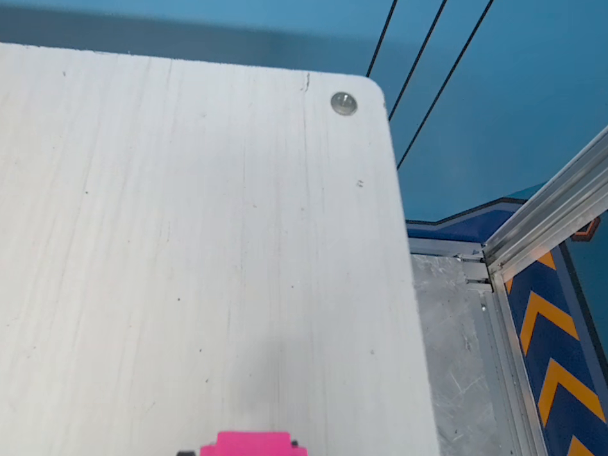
[request] Which of the spot at pixel (433,83) and the spot at pixel (113,170) is at the greater distance from the camera?
[reply] spot at pixel (433,83)
[request] Now find how far the spot at pixel (252,346) is from the spot at pixel (131,444). Measure in mm. Leave out the unit.
[reply] 45
[request] i need the depth for the spot at pixel (131,444)
Measure in mm. Leave out the unit.
[reply] 119
[request] What's the difference between how far the spot at pixel (333,26) is and how far the spot at pixel (252,346) is from the camera, in mm? Leave out the unit.
[reply] 218
